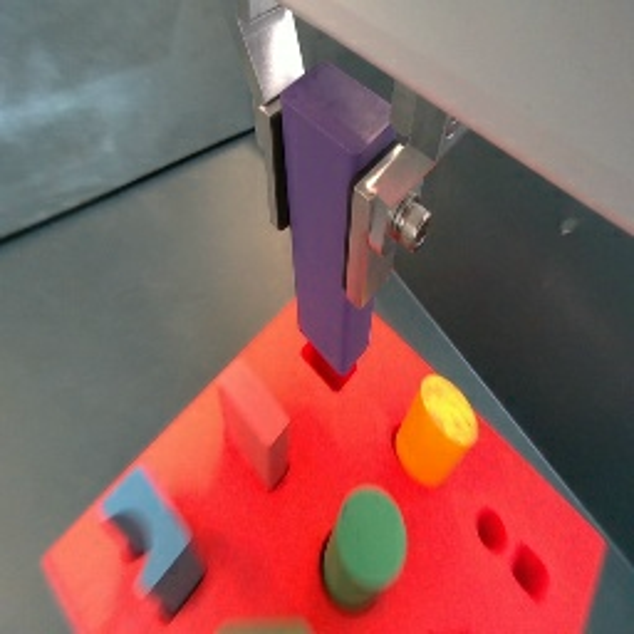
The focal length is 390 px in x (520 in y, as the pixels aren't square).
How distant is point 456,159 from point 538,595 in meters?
0.24

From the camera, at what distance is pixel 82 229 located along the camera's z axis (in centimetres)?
37.8

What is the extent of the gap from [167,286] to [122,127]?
0.488ft

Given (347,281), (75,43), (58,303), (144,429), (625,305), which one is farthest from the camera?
(75,43)

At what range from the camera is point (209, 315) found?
1.129 feet

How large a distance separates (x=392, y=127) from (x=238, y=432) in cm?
15.0

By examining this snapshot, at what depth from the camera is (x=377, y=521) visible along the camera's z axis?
0.584 feet

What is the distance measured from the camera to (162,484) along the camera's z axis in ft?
0.74

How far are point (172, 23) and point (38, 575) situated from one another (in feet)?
1.32

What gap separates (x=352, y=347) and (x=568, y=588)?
0.545 ft

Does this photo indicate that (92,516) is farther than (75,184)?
No

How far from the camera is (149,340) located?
328 millimetres

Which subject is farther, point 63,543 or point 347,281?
point 63,543

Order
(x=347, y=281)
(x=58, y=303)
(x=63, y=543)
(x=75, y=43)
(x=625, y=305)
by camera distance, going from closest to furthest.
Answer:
(x=347, y=281) < (x=63, y=543) < (x=625, y=305) < (x=58, y=303) < (x=75, y=43)

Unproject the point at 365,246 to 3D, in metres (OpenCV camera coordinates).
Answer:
(0.018, -0.018, 0.129)

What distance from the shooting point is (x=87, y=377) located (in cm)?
30.7

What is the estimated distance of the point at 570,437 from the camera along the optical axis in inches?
11.44

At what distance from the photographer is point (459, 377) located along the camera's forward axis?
1.103 ft

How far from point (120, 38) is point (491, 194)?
37.9 centimetres

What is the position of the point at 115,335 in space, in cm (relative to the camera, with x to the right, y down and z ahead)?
(-16.5, 1.2, 32.7)

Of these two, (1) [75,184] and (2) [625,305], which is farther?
(1) [75,184]

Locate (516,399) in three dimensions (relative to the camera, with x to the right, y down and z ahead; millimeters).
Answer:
(171, 52, 318)

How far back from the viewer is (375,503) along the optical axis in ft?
0.60
